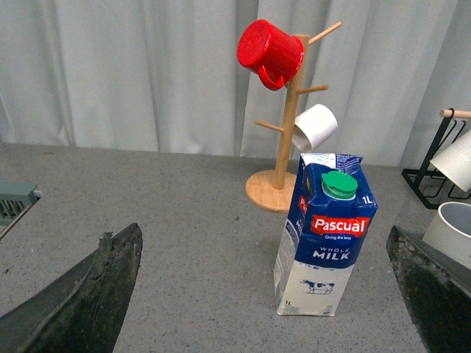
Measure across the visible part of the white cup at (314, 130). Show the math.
Physical size ~ 6.4 cm
Opposite edges: (300, 114), (324, 141)
Size in the image = sqrt((324 - 300)**2 + (141 - 114)**2) = 36 px
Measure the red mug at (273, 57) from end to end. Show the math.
Physical size ~ 9.3 cm
Opposite edges: (240, 39), (297, 70)
Size in the image = sqrt((297 - 240)**2 + (70 - 39)**2) = 65 px
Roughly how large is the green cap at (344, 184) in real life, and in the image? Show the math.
Physical size ~ 3.3 cm
Opposite edges: (322, 184), (357, 184)
Size in the image = 357 - 322 = 35 px
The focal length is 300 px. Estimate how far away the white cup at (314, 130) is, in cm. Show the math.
Depth = focal length * physical size / size in the image = 300 * 6.4 / 36 = 53.3 cm
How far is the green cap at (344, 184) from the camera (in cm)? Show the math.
Depth = focal length * physical size / size in the image = 300 * 3.3 / 35 = 28.3 cm
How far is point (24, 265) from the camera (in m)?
0.415
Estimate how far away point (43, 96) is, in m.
0.652
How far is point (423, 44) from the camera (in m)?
0.564
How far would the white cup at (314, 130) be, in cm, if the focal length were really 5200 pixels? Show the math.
Depth = focal length * physical size / size in the image = 5200 * 6.4 / 36 = 924.4 cm
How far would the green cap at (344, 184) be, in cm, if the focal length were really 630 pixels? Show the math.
Depth = focal length * physical size / size in the image = 630 * 3.3 / 35 = 59.4 cm
